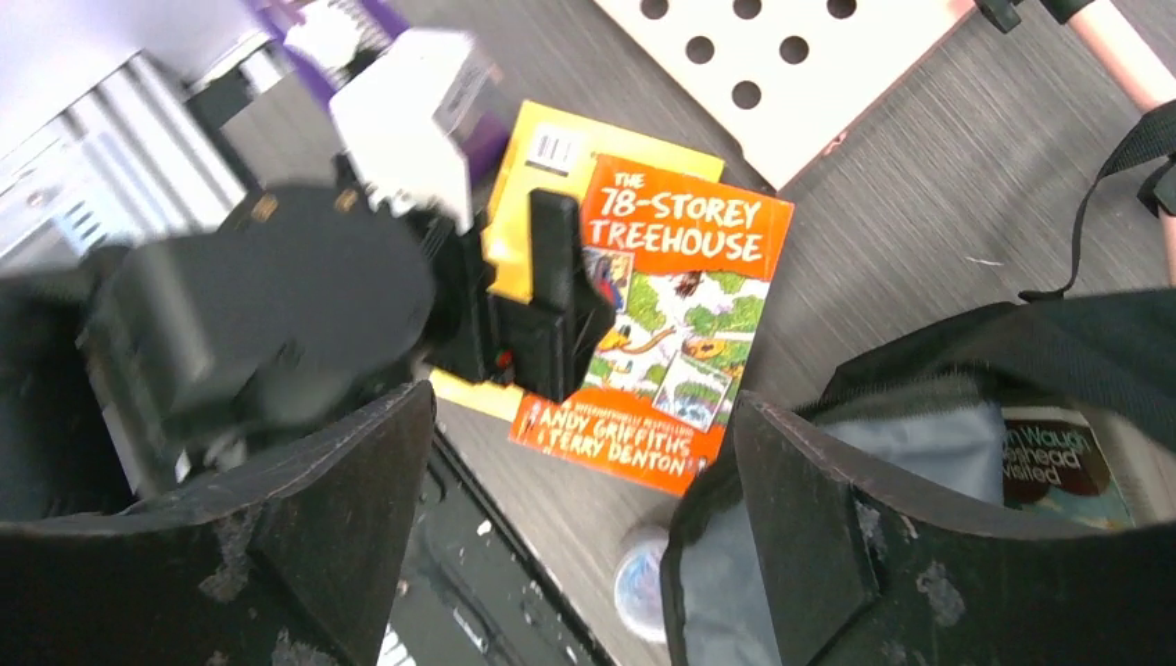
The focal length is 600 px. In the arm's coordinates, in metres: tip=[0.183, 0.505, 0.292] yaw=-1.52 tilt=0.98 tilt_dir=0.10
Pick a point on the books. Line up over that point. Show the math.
Books: at (680, 333)
Spot straight below the gripper: (618, 397)
Error right in the picture ≈ 0.041 m
Error up in the picture ≈ 0.040 m
Picture right, in the arm's axes = (cos(yaw), sin(yaw)) = (cos(-1.52), sin(-1.52)) = (0.051, -0.999)
Picture up, in the arm's axes = (-sin(yaw), cos(yaw)) = (0.999, 0.051)
Move = error right × picture right + error up × picture up = 0.041 × (0.051, -0.999) + 0.040 × (0.999, 0.051) = (0.042, -0.039) m
New position = tip + move = (0.183, 0.505) + (0.042, -0.039) = (0.225, 0.466) m
Distance to move = √(0.042² + (-0.039)²) = 0.057 m
Lined up already (within 0.02 m)? 0.057 ≥ 0.02, so no
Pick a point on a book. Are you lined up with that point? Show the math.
Book: at (1075, 466)
Spot straight below the gripper: (618, 397)
Error right in the picture ≈ 0.226 m
Error up in the picture ≈ -0.033 m
Picture right, in the arm's axes = (cos(yaw), sin(yaw)) = (cos(-1.52), sin(-1.52)) = (0.051, -0.999)
Picture up, in the arm's axes = (-sin(yaw), cos(yaw)) = (0.999, 0.051)
Move = error right × picture right + error up × picture up = 0.226 × (0.051, -0.999) + (-0.033) × (0.999, 0.051) = (-0.021, -0.227) m
New position = tip + move = (0.183, 0.505) + (-0.021, -0.227) = (0.162, 0.278) m
Distance to move = √((-0.021)² + (-0.227)²) = 0.228 m
Lined up (within 0.02 m)? 0.228 ≥ 0.02, so no
